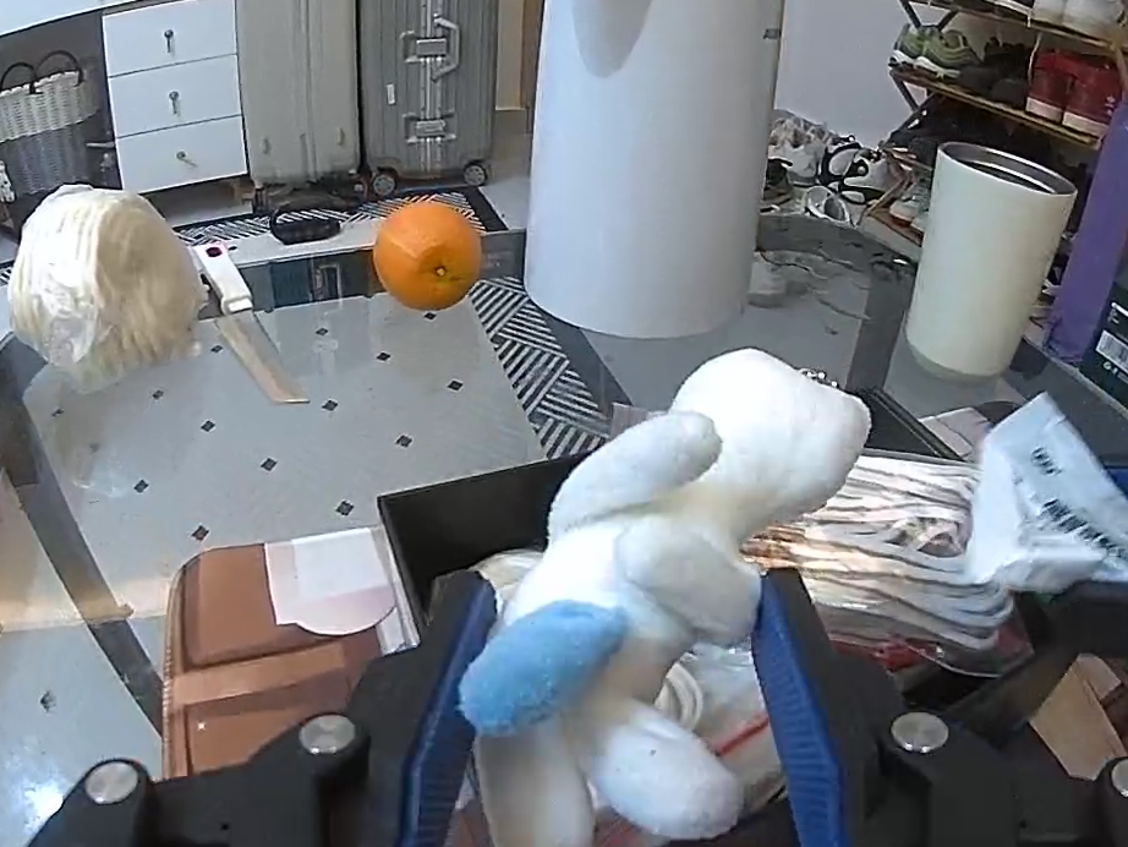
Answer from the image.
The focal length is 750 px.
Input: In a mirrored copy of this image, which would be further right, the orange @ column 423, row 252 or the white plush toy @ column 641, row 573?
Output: the orange
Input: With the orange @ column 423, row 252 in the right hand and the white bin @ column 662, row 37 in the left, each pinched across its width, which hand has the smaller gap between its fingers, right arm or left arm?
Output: right arm
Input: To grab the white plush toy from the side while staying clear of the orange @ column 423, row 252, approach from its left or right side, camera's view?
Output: right
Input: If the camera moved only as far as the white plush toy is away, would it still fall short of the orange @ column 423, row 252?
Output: yes
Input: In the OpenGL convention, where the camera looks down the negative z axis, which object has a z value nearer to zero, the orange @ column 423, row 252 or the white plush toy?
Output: the white plush toy
